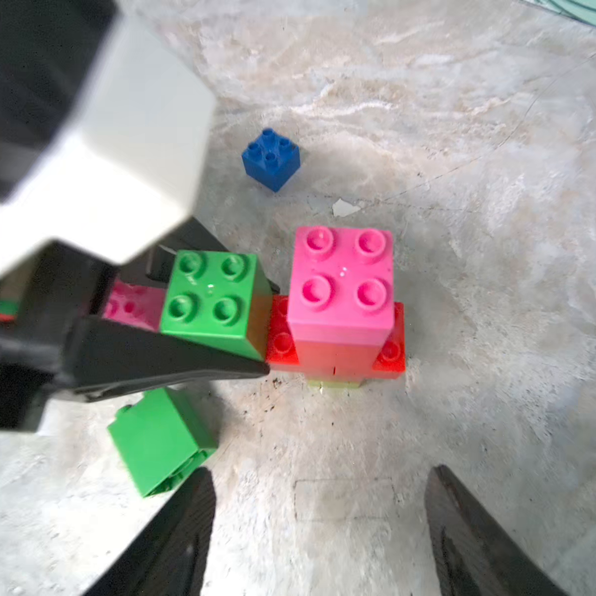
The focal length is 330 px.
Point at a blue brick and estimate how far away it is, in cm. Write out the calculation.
Location: (271, 157)
Edges: (250, 143), (292, 175)
Apparent span = sqrt((292 - 250)**2 + (175 - 143)**2) = 53 px
Actual span ~ 3.8 cm
Distance from the camera = focal length * actual span / apparent span = 330 * 3.8 / 53 = 23.7 cm
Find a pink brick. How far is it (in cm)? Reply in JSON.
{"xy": [343, 279], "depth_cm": 10.9}
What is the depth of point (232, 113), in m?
0.294
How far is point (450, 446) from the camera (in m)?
0.194
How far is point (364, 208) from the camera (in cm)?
25.6
